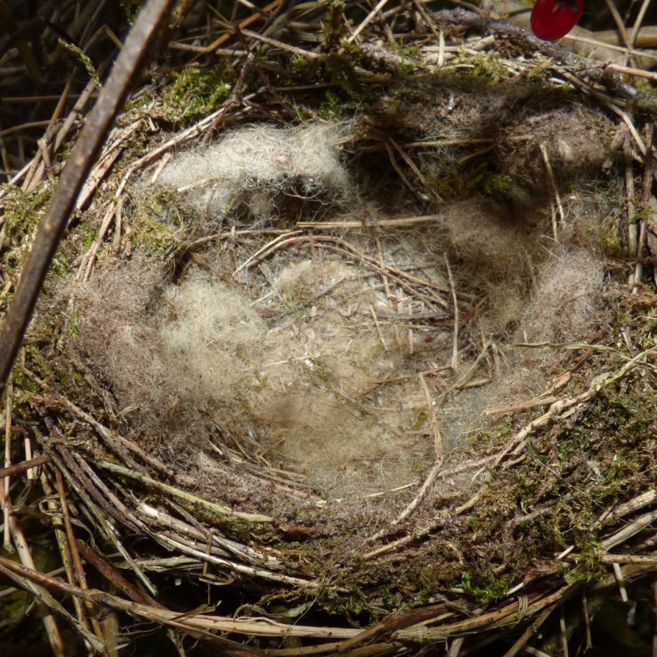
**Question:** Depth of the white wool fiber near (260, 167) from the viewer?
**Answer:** About 0.154 m from the camera.

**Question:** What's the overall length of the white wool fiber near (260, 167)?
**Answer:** 0.035 m, roughly.

